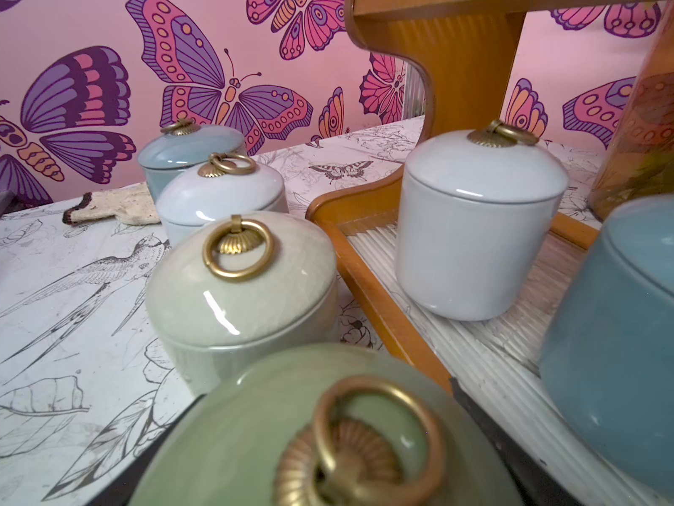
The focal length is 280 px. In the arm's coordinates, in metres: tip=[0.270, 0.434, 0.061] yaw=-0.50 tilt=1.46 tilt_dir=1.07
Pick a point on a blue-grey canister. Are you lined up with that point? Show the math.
Blue-grey canister: at (642, 355)
Spot straight below the gripper: (338, 480)
Offset right in the picture ≈ 0.100 m
Offset up in the picture ≈ 0.007 m
Picture right, in the arm's axes = (cos(yaw), sin(yaw)) = (cos(-0.50), sin(-0.50)) = (0.878, -0.479)
Picture up, in the arm's axes = (-sin(yaw), cos(yaw)) = (0.479, 0.878)
Move = offset right * picture right + offset up * picture up = 0.100 * (0.878, -0.479) + 0.007 * (0.479, 0.878) = (0.091, -0.042) m
New position = tip + move = (0.270, 0.434) + (0.091, -0.042) = (0.361, 0.392) m
Distance to move = sqrt(0.091^2 + (-0.042)^2) = 0.100 m
Lined up (within 0.02 m)? 0.100 >= 0.02, so no
